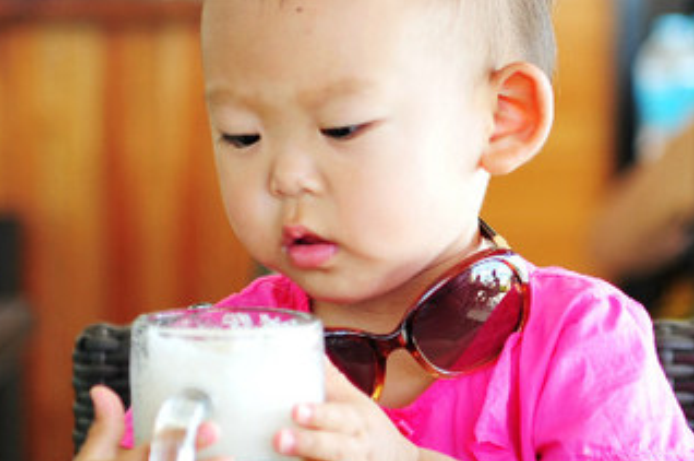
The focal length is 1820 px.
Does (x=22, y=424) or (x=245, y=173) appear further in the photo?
(x=22, y=424)

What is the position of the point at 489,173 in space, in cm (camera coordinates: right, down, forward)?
(7, -3, 94)

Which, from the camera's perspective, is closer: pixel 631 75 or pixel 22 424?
pixel 22 424

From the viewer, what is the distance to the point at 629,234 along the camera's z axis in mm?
2600

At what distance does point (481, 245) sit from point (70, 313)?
10.4 feet

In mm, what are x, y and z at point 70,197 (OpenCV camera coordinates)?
(-605, -72, 4034)

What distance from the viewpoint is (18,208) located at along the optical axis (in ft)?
13.3

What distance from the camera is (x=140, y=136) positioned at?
13.2 ft

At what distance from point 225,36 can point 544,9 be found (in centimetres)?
19

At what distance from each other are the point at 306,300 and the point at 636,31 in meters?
4.98

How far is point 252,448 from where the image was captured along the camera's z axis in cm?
71

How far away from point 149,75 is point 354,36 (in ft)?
10.5

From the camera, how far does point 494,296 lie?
0.87m

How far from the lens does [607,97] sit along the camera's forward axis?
5.87 m

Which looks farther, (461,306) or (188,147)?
(188,147)

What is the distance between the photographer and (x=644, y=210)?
2.59 metres

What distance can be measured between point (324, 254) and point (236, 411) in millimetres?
175

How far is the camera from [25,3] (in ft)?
13.1

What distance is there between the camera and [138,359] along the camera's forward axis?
73 cm

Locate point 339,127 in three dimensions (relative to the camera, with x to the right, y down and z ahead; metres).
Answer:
(0.00, -0.05, 0.84)

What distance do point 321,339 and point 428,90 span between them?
0.60 feet

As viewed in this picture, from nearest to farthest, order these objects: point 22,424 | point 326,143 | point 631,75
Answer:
1. point 326,143
2. point 22,424
3. point 631,75

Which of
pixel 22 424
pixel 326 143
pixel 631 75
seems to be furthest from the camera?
pixel 631 75
